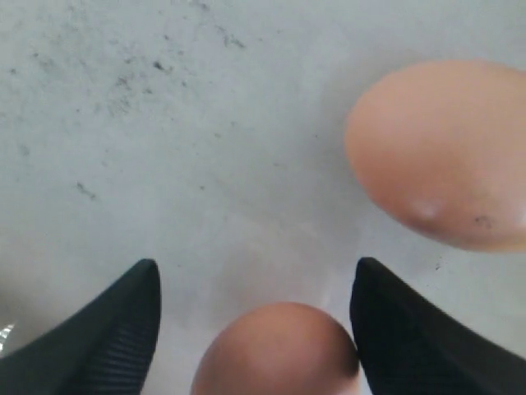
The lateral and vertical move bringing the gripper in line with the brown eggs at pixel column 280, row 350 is 5 mm right and 1 mm down.
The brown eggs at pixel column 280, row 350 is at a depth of 99 mm.
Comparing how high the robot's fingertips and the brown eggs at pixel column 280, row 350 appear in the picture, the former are higher.
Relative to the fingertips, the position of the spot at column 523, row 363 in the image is lower.
